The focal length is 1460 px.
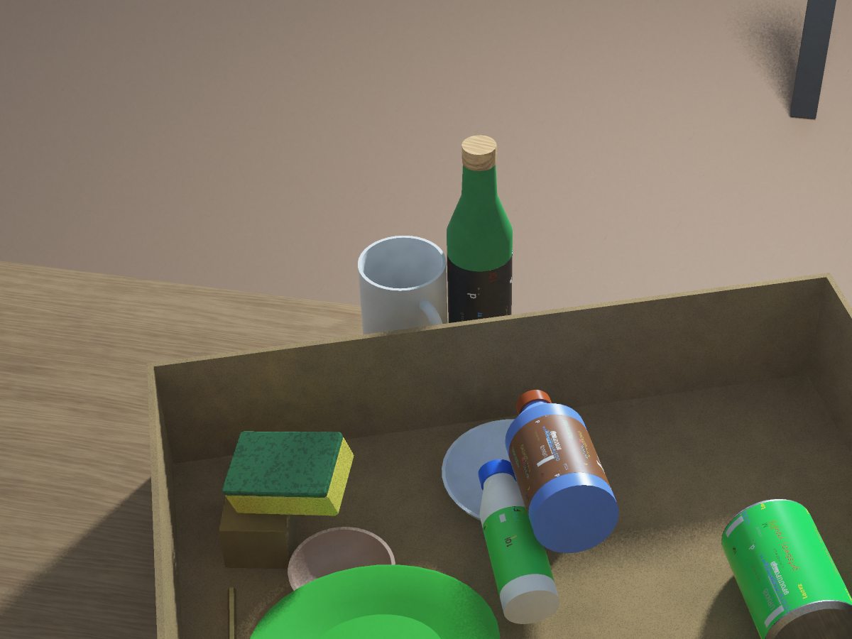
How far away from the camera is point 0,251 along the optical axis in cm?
290.3

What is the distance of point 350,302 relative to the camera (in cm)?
275.4

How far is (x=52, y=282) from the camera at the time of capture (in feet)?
4.914

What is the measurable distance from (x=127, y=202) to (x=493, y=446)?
6.223ft

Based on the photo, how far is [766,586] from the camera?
109.4 cm

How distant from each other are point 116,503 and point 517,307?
154.3 centimetres

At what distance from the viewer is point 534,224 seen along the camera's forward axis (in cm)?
292.3

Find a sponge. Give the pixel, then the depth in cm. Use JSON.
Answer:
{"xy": [288, 473], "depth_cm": 115.1}

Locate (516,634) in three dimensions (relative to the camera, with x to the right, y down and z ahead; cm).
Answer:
(7.1, 24.7, 114.2)

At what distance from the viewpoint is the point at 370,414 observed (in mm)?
1296

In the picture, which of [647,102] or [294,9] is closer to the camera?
[647,102]

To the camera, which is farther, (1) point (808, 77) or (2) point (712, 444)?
(1) point (808, 77)

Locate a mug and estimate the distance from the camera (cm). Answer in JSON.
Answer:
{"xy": [402, 272], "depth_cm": 138.2}

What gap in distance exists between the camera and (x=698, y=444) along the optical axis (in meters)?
1.294

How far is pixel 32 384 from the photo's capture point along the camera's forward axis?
1.382 m

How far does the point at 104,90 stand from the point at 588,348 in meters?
2.317

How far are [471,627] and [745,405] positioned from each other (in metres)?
0.385

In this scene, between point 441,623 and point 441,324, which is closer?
point 441,623

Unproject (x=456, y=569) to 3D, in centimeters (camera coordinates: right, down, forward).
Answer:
(2.5, 20.5, 119.3)
